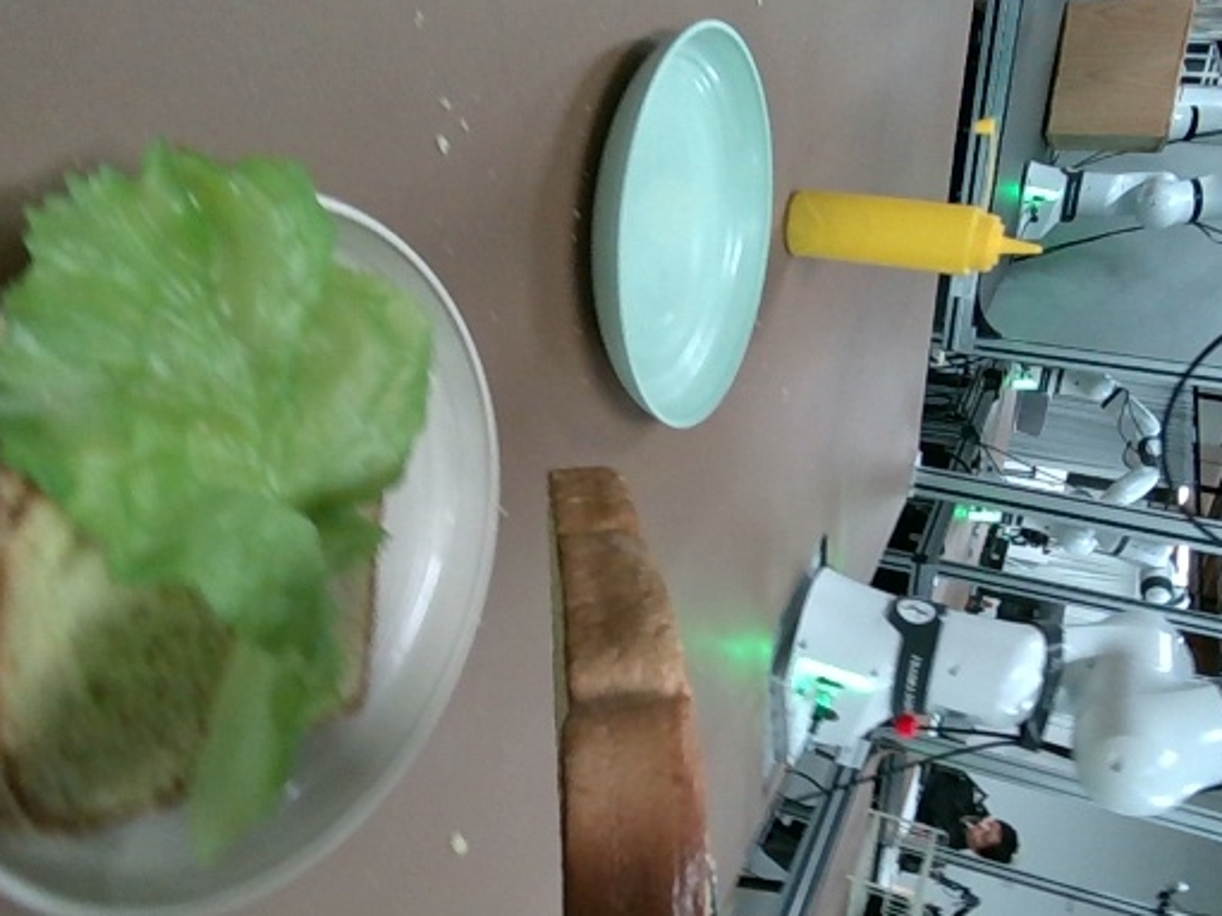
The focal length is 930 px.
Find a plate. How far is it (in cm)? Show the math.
Position in the image: (682, 187)
Edges: (671, 424), (693, 27)
Span in pixels = √((693 − 671)² + (424 − 27)²) = 398 px
Physical span ≈ 19.9 cm
Depth = focal length × physical span / span in pixels = 930 × 19.9 / 398 = 46.5 cm
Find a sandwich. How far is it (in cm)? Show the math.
Position in the image: (173, 450)
Edges: (118, 819), (217, 164)
Span in pixels = √((217 − 118)² + (819 − 164)²) = 662 px
Physical span ≈ 15.4 cm
Depth = focal length × physical span / span in pixels = 930 × 15.4 / 662 = 21.6 cm
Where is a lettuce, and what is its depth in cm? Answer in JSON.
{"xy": [209, 391], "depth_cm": 20.8}
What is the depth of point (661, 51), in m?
0.424
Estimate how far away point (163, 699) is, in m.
0.226
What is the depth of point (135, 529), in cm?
19.7
